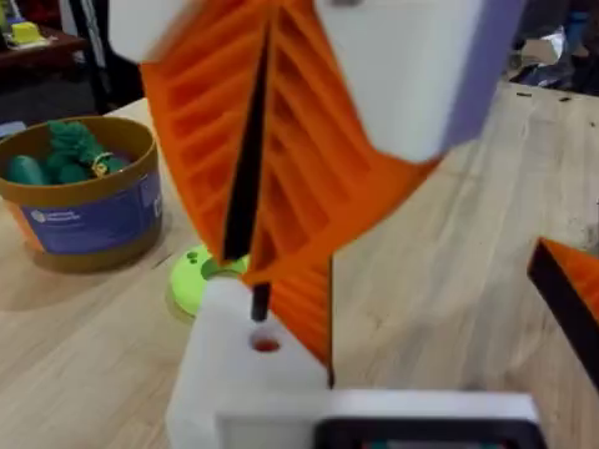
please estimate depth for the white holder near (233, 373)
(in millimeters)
101

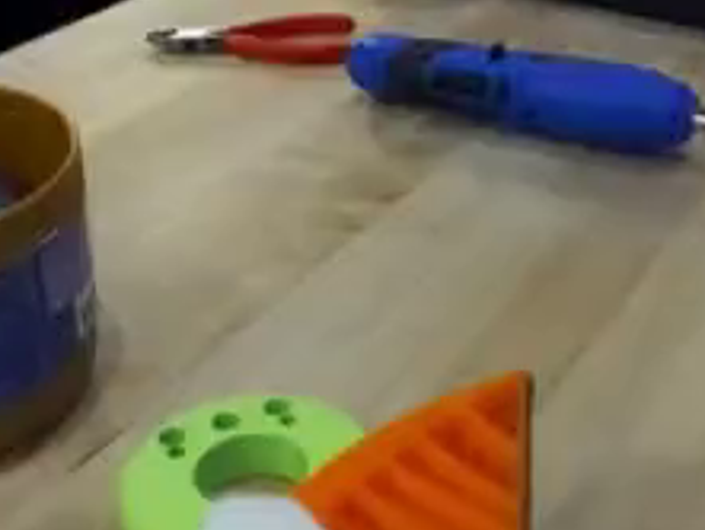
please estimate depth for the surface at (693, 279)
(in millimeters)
530

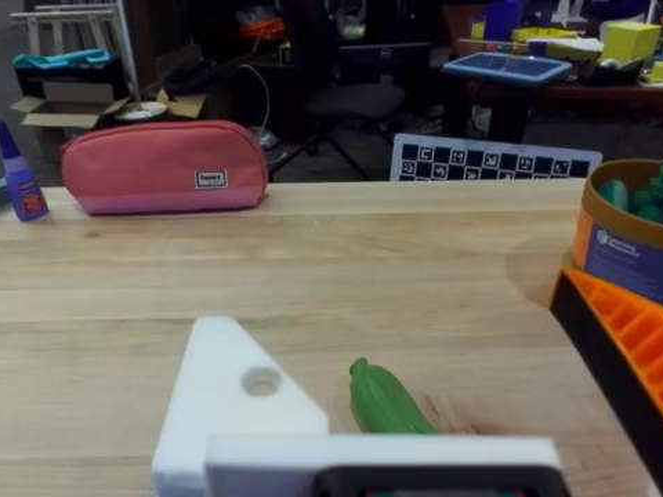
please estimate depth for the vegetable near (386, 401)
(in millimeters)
311

